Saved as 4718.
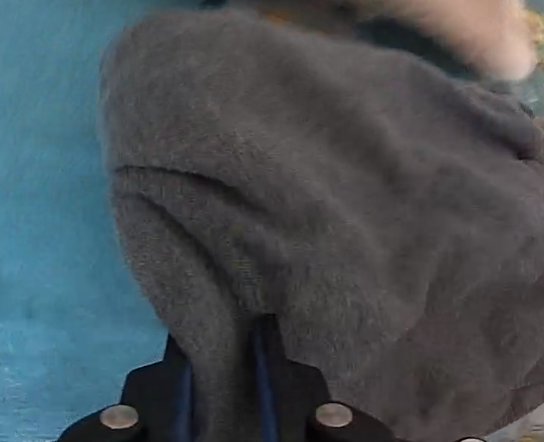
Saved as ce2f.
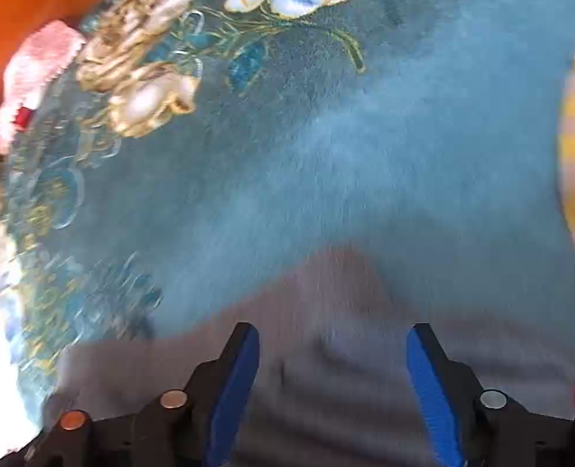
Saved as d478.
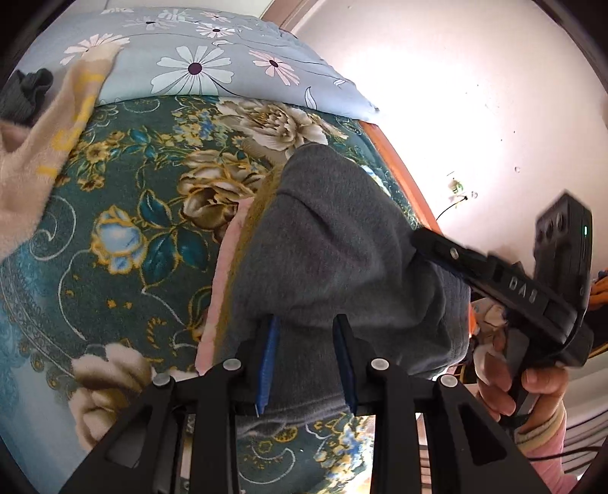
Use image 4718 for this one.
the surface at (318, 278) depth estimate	0.134 meters
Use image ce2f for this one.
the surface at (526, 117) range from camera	0.180 meters
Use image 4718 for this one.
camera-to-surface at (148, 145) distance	0.123 meters
